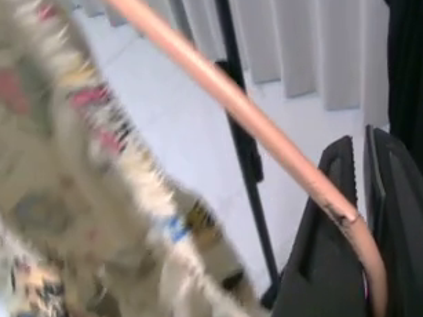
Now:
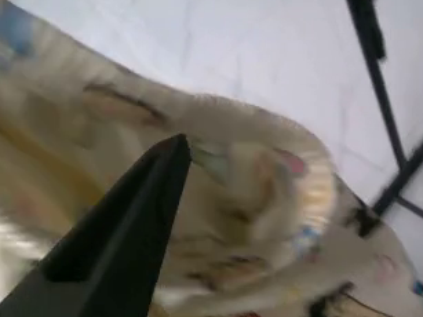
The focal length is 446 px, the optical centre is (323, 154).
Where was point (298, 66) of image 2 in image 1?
[177, 178]
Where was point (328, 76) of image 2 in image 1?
[207, 189]
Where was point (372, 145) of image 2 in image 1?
[247, 258]
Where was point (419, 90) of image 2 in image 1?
[293, 207]
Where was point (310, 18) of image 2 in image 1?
[193, 133]
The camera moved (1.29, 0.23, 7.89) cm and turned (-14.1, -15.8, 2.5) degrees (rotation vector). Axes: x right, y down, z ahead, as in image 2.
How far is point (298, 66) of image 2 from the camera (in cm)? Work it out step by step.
Same point in image 1: (177, 178)
Lens distortion: small
Corrected for the turn = (177, 178) rotated by (14.1, 15.8, -2.5) degrees = (303, 72)
Parallax in y = 72 - 66 = 6 px, too small to triangulate
Depth by eye ~ 151.6 cm
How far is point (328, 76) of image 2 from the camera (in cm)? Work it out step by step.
Same point in image 1: (207, 189)
Lens distortion: small
Corrected for the turn = (207, 189) rotated by (14.1, 15.8, -2.5) degrees = (332, 81)
Parallax in y = 81 - 76 = 5 px, too small to triangulate
Depth by eye ~ 145.5 cm
